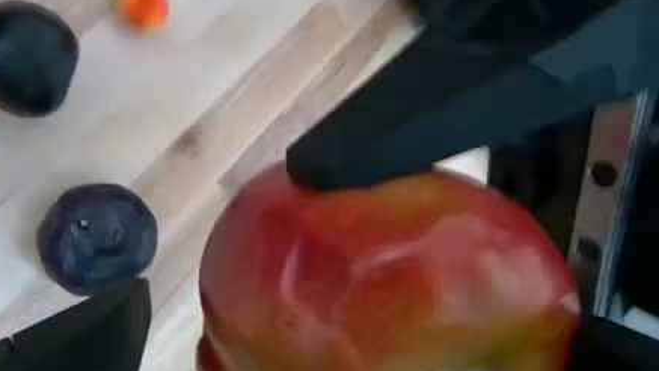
- I'd like the distance from the camera to the spot at <518, 128>. Report lengths in meters.
- approximately 0.081 meters
- Under 0.2 meters from the camera, the spot at <65, 229>?
- no
- The spot at <23, 166> is how far from the camera? Report lengths in meters.
- approximately 0.271 meters
